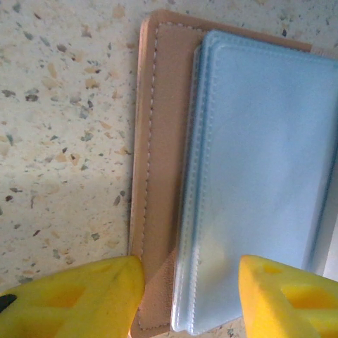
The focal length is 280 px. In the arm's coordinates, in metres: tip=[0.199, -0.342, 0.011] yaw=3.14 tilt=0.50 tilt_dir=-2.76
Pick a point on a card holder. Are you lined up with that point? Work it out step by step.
Card holder: at (161, 141)
Where the gripper would land: (185, 269)
Gap right in the picture ≈ -0.007 m
Gap up in the picture ≈ 0.044 m
Picture right, in the arm's axes = (cos(yaw), sin(yaw)) = (cos(3.14), sin(3.14)) = (-1.000, 0.002)
Picture up, in the arm's axes = (-sin(yaw), cos(yaw)) = (-0.002, -1.000)
Move = gap right * picture right + gap up * picture up = -0.007 * (-1.000, 0.002) + 0.044 * (-0.002, -1.000) = (0.007, -0.044) m
New position = tip + move = (0.199, -0.342) + (0.007, -0.044) = (0.206, -0.386) m
Length of the move = sqrt(0.007^2 + (-0.044)^2) = 0.045 m
Lined up (within 0.02 m)? 0.045 >= 0.02, so no
